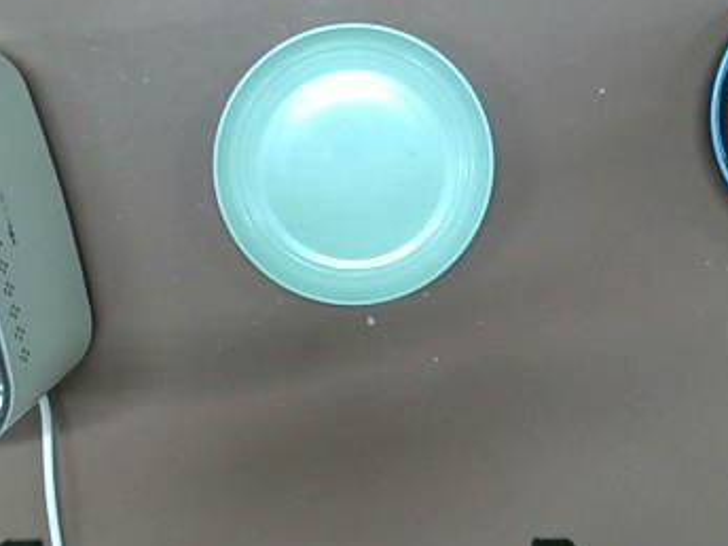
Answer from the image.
The camera sees the toaster at 7,238 at a depth of 47 centimeters.
The z-distance from the camera to point 329,104 is 58 centimeters.
Point 635,178 has a depth from the camera of 61 centimeters.
By my estimate, point 28,447 is 63 centimeters from the camera.
The distance from point 5,449 to the toaster at 7,238 is 23 centimeters.
Point 246,379 lies at a distance from point 329,104 of about 22 centimeters.
From the lens, point 5,449 is about 63 centimeters away.
From the viewpoint of this photo, point 246,379 is 63 centimeters away.
